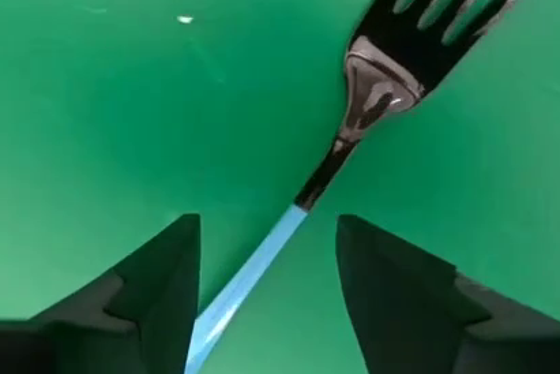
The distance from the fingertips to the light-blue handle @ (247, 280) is 3 centimeters.
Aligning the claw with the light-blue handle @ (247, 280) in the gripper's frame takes 1 centimeter left and 3 centimeters down.
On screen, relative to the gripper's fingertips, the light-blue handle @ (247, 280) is lower.
